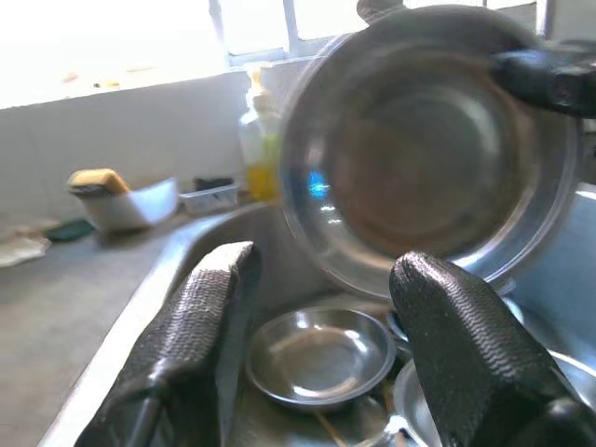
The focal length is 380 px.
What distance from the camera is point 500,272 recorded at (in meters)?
0.21

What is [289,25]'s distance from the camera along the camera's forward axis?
632mm

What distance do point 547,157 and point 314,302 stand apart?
44.5 cm

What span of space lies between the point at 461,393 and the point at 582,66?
0.16m

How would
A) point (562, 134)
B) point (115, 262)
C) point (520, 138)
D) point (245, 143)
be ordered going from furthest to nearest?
1. point (245, 143)
2. point (115, 262)
3. point (520, 138)
4. point (562, 134)

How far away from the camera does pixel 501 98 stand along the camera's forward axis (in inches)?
8.73

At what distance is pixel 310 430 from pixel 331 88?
36.2 centimetres

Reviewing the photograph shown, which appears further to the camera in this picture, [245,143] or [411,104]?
[245,143]

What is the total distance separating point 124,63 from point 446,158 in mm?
672

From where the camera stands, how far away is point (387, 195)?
23.8 cm

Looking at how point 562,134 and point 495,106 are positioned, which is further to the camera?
point 495,106

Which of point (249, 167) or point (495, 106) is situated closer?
point (495, 106)

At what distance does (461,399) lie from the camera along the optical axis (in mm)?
66

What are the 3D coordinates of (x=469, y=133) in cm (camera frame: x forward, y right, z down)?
(23.6, 10.6, -5.6)

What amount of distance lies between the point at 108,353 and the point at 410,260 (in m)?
0.24

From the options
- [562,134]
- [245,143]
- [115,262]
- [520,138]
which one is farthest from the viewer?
[245,143]

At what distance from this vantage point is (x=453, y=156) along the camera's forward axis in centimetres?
24.1

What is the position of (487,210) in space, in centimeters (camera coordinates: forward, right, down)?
(23.6, 11.7, -0.7)

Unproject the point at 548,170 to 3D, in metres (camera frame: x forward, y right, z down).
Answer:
(0.214, 0.142, -0.030)

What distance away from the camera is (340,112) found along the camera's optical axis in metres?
0.23

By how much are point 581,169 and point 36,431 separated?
31.4 centimetres

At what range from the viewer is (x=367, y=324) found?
532 millimetres

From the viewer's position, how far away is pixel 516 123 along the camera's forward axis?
22.2cm
